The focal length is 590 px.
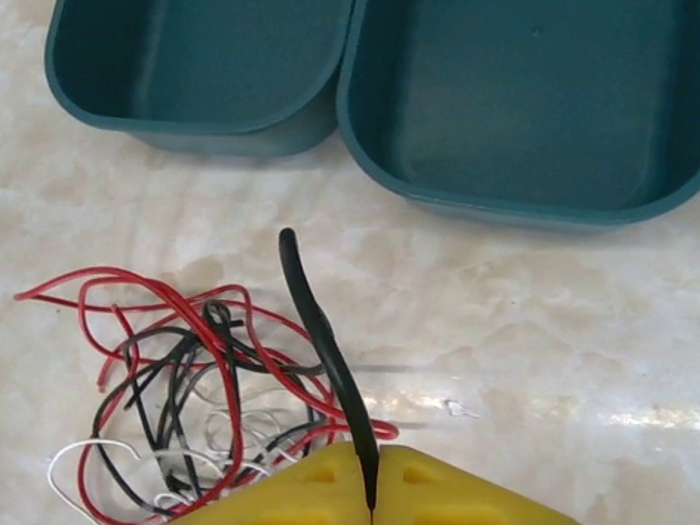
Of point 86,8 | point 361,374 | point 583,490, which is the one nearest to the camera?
point 583,490

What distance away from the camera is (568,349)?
0.916 ft

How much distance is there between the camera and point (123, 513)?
0.312 meters

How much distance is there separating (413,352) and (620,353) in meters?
0.099

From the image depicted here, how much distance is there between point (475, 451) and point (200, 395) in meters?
0.147

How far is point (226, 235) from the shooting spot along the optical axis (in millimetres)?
333

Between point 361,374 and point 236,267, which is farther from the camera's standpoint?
point 236,267

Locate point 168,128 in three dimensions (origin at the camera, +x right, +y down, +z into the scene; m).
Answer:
(-0.086, -0.064, 0.278)

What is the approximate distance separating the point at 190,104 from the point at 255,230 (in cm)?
9.2

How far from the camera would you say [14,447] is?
1.100 feet

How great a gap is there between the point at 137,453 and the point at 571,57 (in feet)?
1.034

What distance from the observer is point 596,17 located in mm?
306

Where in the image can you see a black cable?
[328,341]

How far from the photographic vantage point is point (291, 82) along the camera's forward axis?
1.119 feet

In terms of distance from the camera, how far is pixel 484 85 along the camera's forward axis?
313mm

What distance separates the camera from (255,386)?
0.311 m

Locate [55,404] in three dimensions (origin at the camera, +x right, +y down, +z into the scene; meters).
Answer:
(-0.168, 0.081, 0.335)

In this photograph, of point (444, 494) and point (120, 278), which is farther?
point (120, 278)
